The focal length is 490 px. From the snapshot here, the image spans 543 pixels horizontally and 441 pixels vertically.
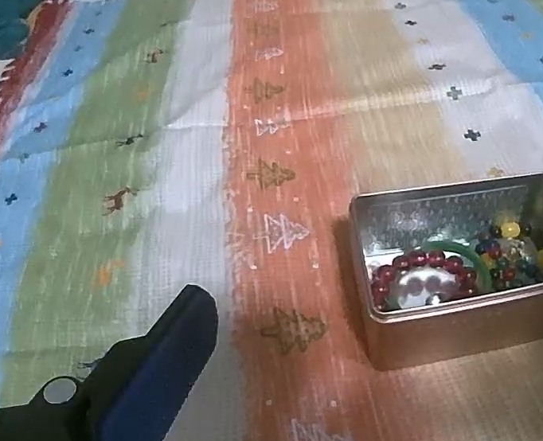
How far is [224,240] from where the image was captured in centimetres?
37.5

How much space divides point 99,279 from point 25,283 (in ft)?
0.242

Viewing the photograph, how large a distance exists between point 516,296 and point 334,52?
1.267 ft

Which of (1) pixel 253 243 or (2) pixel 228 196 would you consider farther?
(2) pixel 228 196

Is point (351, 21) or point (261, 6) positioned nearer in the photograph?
point (351, 21)

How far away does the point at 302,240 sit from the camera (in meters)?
0.366

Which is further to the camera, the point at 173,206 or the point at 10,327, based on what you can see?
the point at 173,206

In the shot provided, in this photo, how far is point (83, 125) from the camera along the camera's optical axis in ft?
1.670

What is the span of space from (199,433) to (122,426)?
0.216 metres

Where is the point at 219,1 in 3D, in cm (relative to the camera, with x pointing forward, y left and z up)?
(66.7, 9.0, 31.2)

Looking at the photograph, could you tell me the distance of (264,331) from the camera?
31.8 centimetres

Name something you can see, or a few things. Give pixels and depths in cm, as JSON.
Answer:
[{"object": "tin", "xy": [477, 324], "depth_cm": 25.9}]

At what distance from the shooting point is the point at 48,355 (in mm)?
326

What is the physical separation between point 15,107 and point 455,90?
535 millimetres

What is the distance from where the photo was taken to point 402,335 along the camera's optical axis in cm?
26.1

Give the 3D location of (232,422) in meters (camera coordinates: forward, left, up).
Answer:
(0.278, 0.030, -0.120)

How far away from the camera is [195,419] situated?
28.3cm

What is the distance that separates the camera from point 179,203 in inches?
16.18
